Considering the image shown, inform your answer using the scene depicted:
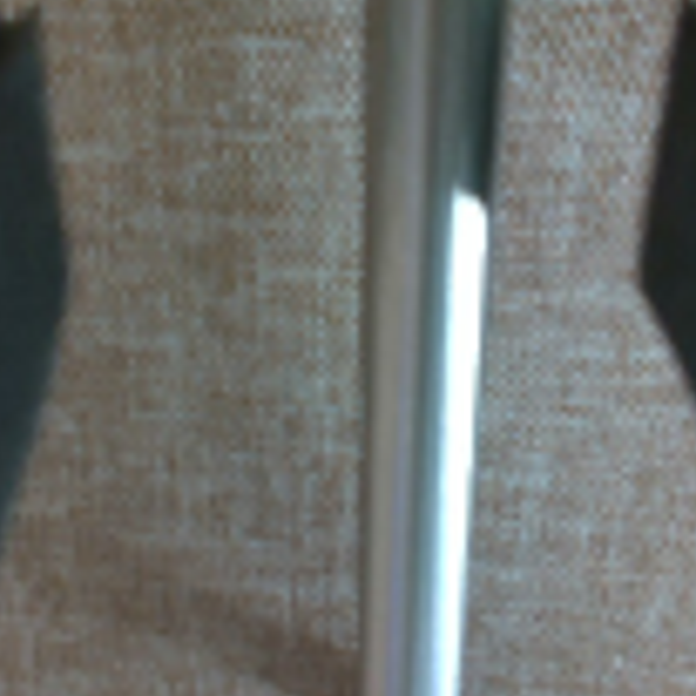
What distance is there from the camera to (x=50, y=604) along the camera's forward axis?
0.139 m

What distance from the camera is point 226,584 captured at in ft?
0.450

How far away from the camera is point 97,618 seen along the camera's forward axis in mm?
140

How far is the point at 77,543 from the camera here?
0.445ft
